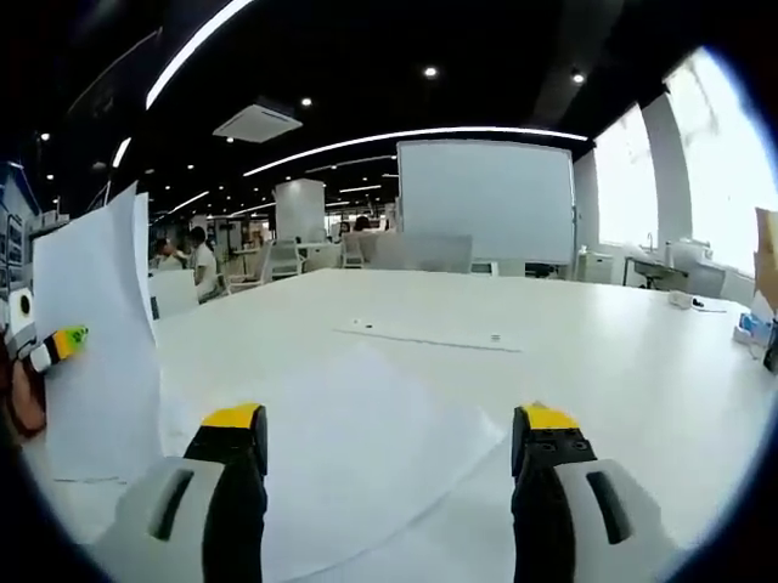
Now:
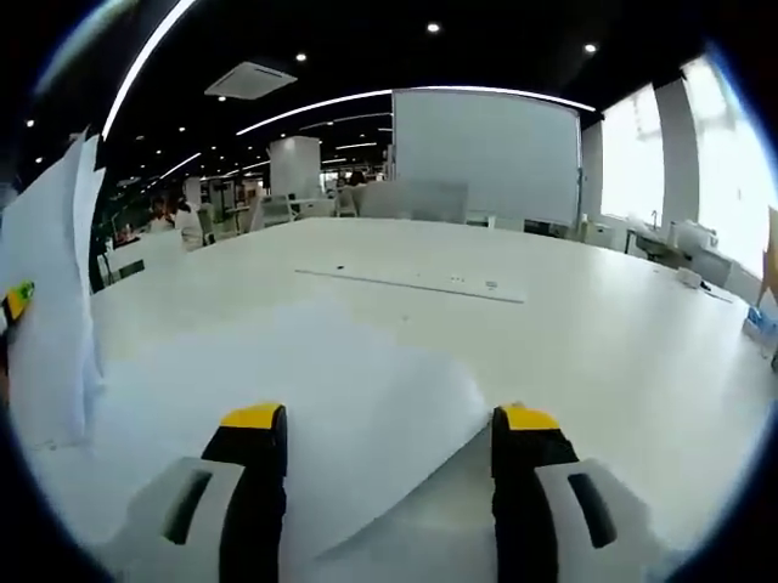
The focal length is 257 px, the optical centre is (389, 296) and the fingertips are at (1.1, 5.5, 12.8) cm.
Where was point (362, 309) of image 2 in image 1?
[396, 363]
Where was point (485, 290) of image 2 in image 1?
[493, 343]
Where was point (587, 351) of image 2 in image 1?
[595, 386]
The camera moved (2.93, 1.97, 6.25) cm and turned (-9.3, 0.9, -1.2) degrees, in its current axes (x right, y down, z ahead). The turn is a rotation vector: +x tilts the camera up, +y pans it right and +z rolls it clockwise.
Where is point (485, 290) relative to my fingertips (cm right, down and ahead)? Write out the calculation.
Same point in image 1: (493, 343)
Lens distortion: too large to triangulate
Estimated depth: about 28.4 cm
Right of the camera: about 11.2 cm
Down from the camera: about -0.6 cm
From the fingertips = (right, down, depth) - fingertips = (11.2, -0.6, 28.4) - (1.1, 5.5, 12.8) = (10.1, -6.1, 15.6) cm
Is that point where the fingertips would close? no
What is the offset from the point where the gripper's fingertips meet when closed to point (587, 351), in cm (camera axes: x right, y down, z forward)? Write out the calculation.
Same point in image 1: (595, 386)
Lens distortion: too large to triangulate
Estimated depth: about 16.4 cm
Right of the camera: about 16.6 cm
Down from the camera: about 4.7 cm
From the fingertips = (right, down, depth) - fingertips = (16.6, 4.7, 16.4) - (1.1, 5.5, 12.8) = (15.5, -0.8, 3.6) cm
Is that point where the fingertips would close? no
